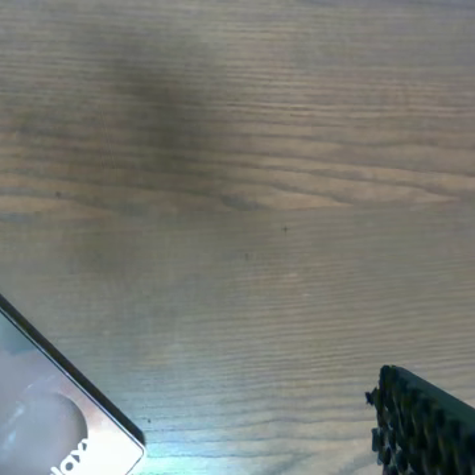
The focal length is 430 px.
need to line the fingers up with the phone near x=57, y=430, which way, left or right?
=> Left.
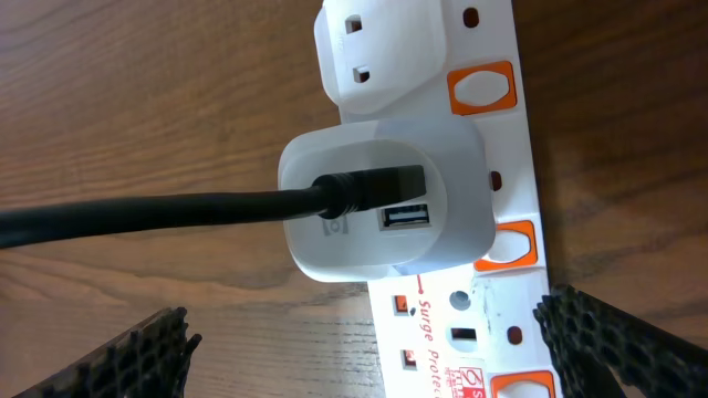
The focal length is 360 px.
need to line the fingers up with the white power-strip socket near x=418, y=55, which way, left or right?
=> Right.
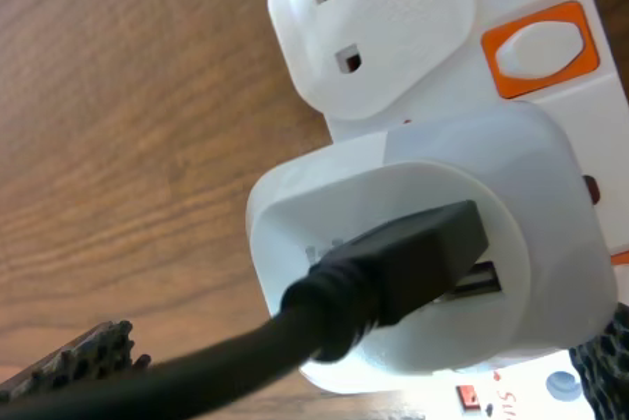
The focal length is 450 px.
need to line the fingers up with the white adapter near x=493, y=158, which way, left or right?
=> Right.
